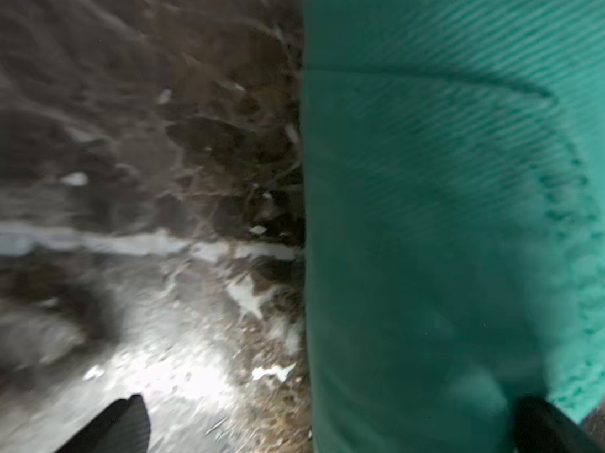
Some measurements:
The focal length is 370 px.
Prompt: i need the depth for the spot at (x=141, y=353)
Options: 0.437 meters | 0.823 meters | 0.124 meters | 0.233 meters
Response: 0.124 meters

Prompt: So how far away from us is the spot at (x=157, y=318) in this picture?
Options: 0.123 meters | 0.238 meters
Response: 0.123 meters

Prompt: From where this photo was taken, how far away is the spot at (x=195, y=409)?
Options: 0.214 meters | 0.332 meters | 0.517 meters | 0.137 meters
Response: 0.137 meters

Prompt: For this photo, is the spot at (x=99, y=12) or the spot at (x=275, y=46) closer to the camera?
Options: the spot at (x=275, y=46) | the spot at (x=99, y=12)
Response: the spot at (x=99, y=12)

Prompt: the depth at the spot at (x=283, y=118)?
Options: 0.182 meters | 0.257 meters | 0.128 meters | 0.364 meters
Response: 0.128 meters

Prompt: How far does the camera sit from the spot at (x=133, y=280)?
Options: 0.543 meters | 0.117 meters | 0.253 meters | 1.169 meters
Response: 0.117 meters

